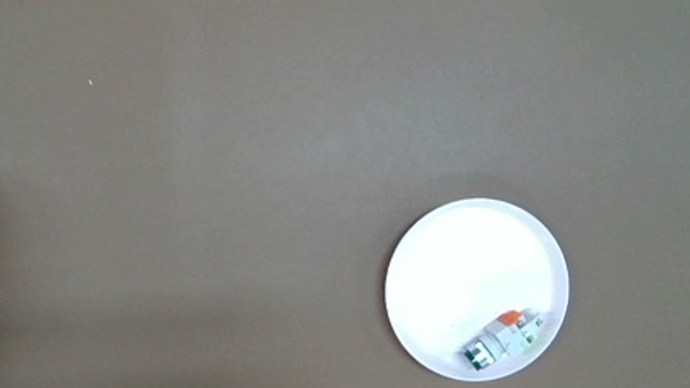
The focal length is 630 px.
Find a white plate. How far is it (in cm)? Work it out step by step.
Position in the image: (476, 260)
Edges: (411, 355), (541, 225)
Apparent span = sqrt((541 - 411)**2 + (355 - 225)**2) = 184 px
Real span ~ 18.4 cm
Depth = focal length * real span / apparent span = 630 * 18.4 / 184 = 63.0 cm
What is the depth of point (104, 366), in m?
0.660
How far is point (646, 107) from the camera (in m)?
0.630
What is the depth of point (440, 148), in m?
0.637
